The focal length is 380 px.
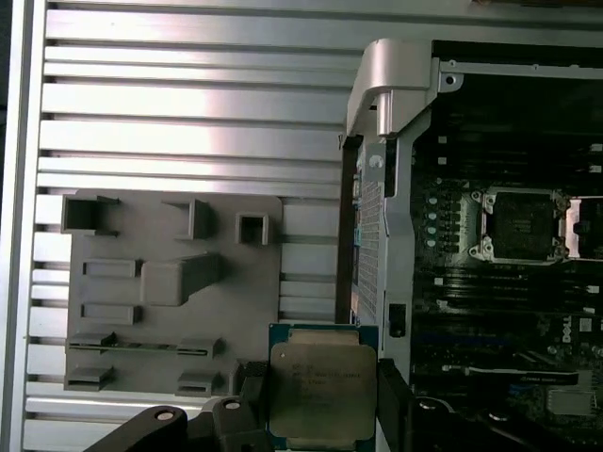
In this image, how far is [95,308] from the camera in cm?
37.6

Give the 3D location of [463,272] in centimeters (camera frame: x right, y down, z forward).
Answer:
(16.1, 4.2, 36.6)

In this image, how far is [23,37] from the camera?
39.7cm

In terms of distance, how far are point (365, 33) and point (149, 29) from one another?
0.758 feet

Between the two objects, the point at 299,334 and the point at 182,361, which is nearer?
the point at 299,334

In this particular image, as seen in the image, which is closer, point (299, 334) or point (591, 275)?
point (299, 334)

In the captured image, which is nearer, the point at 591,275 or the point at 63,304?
the point at 591,275

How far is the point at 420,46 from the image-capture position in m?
0.22

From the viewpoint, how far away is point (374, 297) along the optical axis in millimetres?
254

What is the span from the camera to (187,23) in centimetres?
39.7

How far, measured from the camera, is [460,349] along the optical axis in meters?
0.33

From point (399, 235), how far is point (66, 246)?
35.3cm

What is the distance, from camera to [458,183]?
0.37 metres

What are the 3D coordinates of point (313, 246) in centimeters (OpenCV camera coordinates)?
(1.4, 1.7, 39.1)

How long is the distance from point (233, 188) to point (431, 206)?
202mm

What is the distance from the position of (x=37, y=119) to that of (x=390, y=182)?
385 millimetres

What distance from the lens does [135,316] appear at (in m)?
0.38

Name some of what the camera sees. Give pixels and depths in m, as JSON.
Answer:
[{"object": "grey fixture", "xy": [170, 282], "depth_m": 0.245}]
